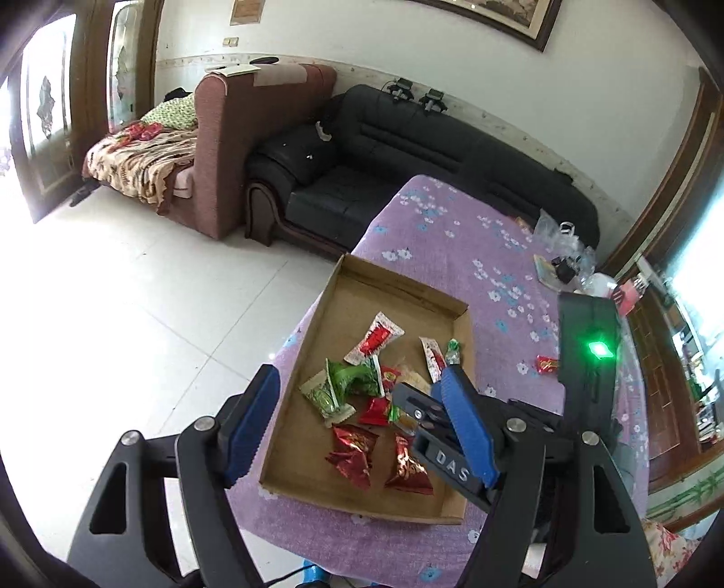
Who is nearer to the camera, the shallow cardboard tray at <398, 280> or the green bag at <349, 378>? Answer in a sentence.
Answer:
Comparing the shallow cardboard tray at <398, 280> with the green bag at <349, 378>, the nearer to the camera is the green bag.
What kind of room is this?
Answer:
It looks like a living room with a tiled floor and a black sofa.
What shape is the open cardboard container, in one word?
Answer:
Rectangular
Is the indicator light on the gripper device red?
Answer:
No, the light is green.
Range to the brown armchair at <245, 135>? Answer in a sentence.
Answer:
Relative to the camera, the brown armchair at <245, 135> sits at a depth of 102.3 centimeters.
